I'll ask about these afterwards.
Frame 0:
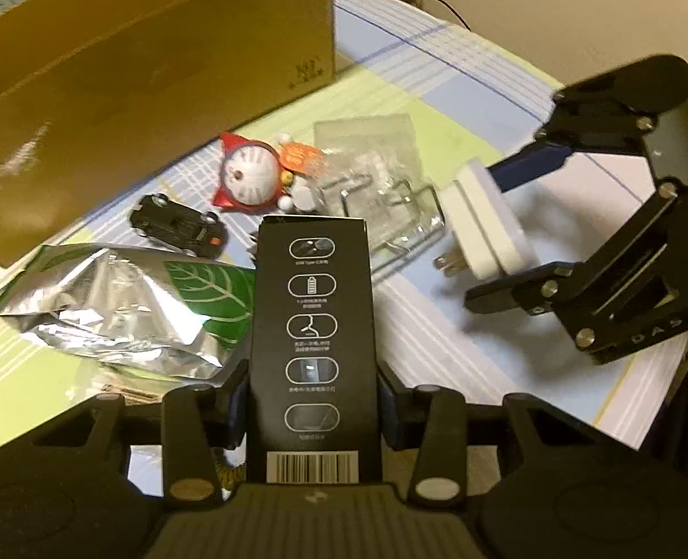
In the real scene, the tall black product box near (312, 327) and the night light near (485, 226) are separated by 9.0 centimeters, point to point.
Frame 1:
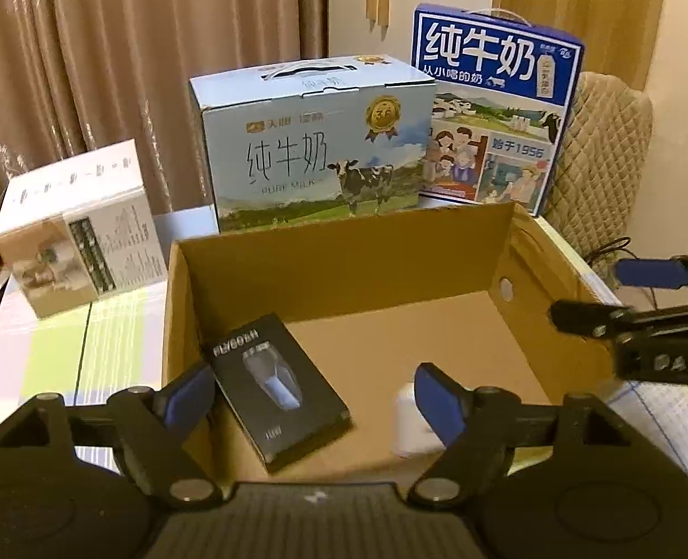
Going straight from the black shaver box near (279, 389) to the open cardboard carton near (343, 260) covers 13.2 centimeters.
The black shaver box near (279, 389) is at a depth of 32.9 centimeters.
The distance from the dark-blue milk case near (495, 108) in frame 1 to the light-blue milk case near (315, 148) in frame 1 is 25.4 centimeters.
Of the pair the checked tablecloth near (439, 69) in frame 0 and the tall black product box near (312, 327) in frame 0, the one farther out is the checked tablecloth.
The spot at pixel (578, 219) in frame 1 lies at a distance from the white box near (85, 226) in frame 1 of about 87.2 centimeters.
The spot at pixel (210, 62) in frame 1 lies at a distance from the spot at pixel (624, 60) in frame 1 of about 114.8 centimeters.
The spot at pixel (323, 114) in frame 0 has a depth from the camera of 33.6 centimeters.
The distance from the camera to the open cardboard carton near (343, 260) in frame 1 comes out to 38.8 centimeters.
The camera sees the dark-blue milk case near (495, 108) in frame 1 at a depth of 50.0 centimeters.
